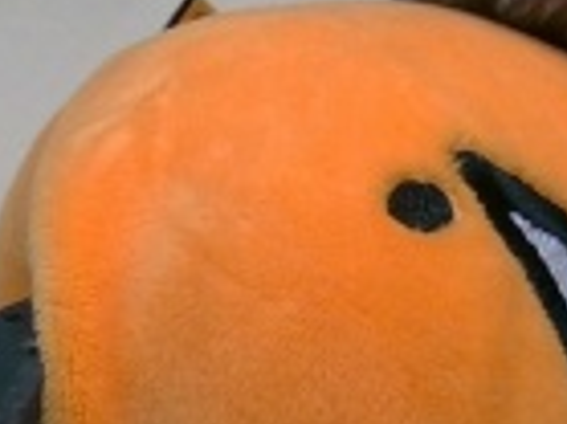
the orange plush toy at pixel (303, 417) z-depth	7.4 cm
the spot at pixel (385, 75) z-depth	9.3 cm
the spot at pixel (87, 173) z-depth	8.7 cm
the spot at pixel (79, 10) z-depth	37.9 cm
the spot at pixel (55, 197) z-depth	8.7 cm
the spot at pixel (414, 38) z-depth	9.9 cm
